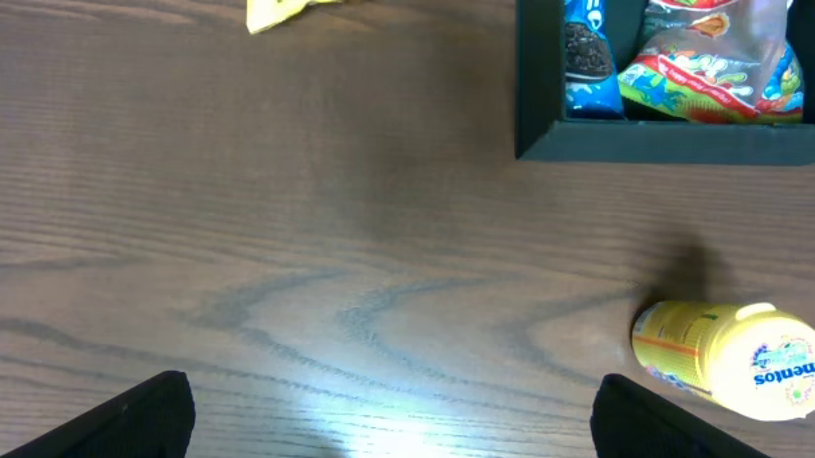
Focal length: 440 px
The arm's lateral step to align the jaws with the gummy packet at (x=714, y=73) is 20.5 centimetres to the right.
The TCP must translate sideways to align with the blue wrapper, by 12.2 centimetres to the right.
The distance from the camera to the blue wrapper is 25.9 centimetres.
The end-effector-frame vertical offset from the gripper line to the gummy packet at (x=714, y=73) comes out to 4.8 centimetres up.
